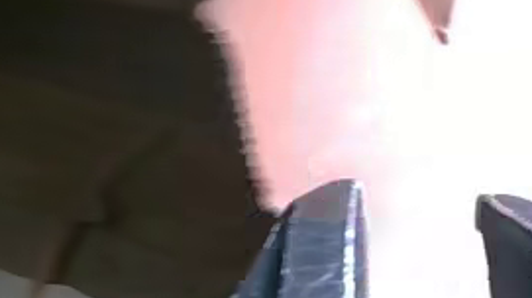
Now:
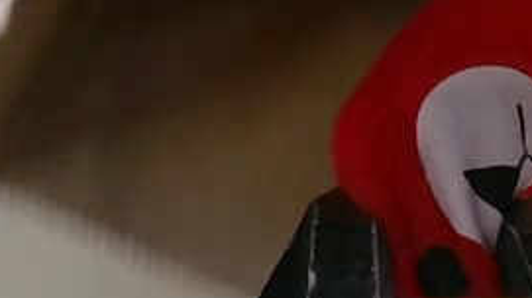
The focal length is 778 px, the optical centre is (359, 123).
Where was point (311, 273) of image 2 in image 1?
on the gripper
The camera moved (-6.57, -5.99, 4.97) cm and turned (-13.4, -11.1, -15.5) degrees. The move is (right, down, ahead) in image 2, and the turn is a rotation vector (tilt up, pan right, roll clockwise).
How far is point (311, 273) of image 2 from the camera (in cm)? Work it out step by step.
Match in image 1: it moves with the camera, so can't triangulate
Depth: about 7.2 cm
